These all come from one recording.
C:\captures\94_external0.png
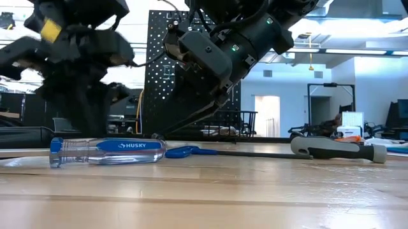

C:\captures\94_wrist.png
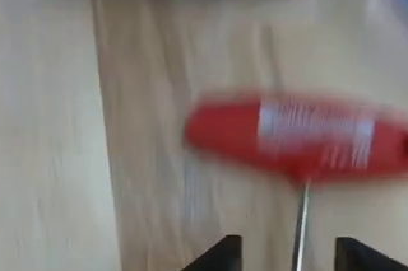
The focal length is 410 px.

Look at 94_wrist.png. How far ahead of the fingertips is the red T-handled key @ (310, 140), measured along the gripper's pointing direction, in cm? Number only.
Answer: 1.8
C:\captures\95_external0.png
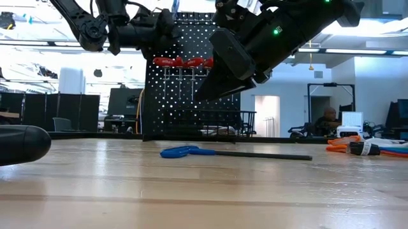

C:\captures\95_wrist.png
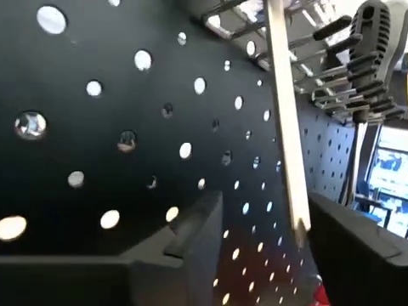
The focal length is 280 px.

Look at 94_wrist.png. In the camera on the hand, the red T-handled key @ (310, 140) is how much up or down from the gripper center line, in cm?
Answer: up by 2.8
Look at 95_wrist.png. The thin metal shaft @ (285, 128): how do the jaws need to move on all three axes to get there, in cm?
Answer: right by 0.6, up by 3.3 and back by 0.7
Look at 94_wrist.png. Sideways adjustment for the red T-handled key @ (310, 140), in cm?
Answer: right by 0.7
